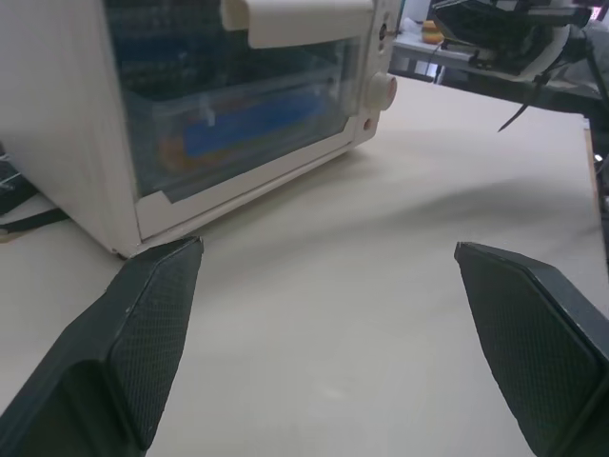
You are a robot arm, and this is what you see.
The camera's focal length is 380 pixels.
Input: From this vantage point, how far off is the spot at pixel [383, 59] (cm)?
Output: 37.0
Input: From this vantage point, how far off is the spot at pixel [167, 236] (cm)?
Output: 24.8
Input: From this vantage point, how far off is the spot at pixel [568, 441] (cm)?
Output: 6.2
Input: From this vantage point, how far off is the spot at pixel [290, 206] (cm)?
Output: 32.8
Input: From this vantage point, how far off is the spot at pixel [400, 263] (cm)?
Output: 27.6
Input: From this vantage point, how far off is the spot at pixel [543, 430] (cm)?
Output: 6.6
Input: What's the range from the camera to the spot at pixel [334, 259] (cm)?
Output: 27.5
